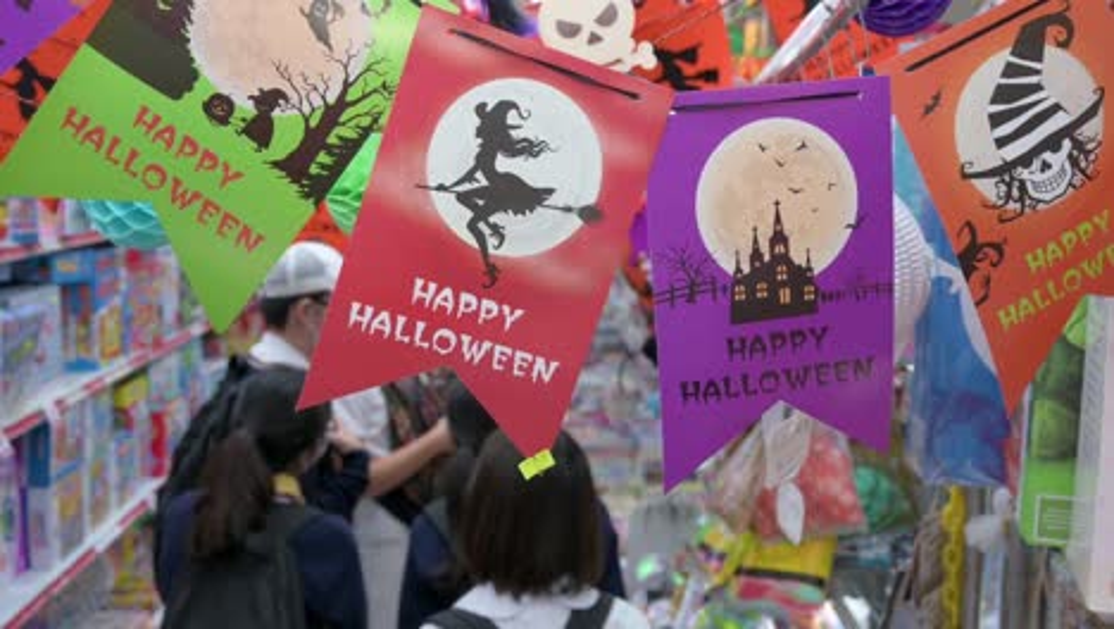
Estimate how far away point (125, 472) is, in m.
3.788
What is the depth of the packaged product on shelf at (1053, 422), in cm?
148.3
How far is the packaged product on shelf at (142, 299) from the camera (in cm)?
394.3
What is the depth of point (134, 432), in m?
3.830
